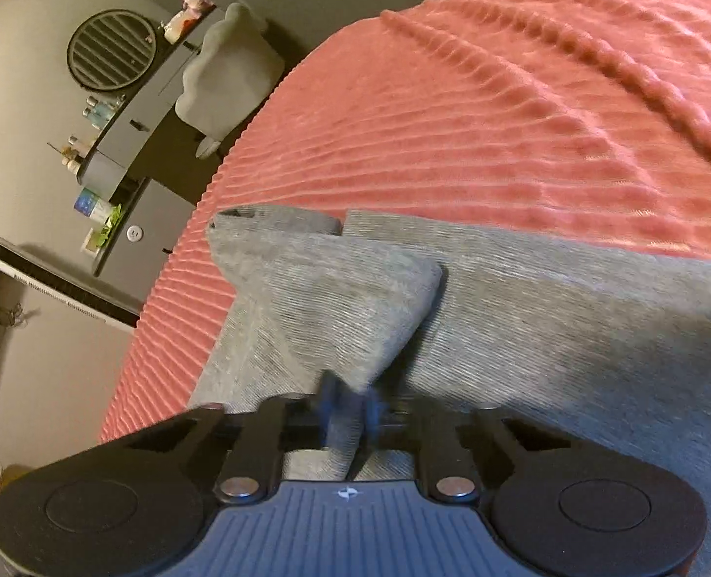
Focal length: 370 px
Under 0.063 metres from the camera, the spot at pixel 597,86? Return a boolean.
false
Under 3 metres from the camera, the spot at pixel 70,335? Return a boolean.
true
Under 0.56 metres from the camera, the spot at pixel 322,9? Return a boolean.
false
